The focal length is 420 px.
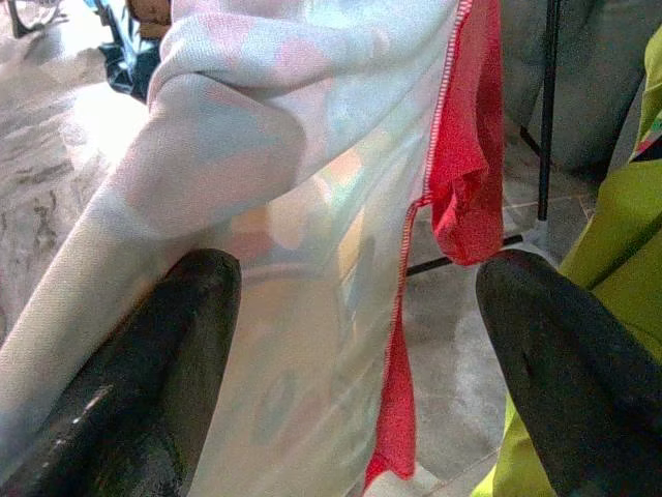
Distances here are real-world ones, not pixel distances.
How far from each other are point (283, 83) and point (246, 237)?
0.043 meters

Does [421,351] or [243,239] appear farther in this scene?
[421,351]

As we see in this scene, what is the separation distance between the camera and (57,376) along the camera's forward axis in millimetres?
61

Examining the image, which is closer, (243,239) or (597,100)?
(243,239)

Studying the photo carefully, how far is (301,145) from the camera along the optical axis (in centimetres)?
9.9

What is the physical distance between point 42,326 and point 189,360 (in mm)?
22

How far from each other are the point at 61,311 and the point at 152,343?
0.052 feet

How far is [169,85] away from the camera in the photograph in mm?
76

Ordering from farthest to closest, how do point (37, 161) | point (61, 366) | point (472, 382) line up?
point (37, 161) → point (472, 382) → point (61, 366)

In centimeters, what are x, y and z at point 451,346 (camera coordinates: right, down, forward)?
(22.5, 18.9, 80.6)

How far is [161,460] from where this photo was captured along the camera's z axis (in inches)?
2.39

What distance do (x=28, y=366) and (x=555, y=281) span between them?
0.089 metres

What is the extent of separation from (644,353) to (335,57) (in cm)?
8.7

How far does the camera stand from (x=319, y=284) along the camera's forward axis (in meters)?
0.168

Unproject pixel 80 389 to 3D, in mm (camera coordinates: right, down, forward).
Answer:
(-34, 19, 56)

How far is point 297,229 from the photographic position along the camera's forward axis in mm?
139

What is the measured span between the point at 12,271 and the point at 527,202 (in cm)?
124.4

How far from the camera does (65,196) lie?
1.171 metres

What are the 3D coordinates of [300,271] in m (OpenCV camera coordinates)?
(-0.012, 0.008, 0.152)

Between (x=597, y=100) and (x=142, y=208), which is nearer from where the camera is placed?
(x=142, y=208)

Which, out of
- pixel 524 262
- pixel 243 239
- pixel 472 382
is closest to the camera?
pixel 524 262

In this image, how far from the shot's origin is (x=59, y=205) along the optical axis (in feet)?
3.791

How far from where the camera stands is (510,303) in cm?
8.6
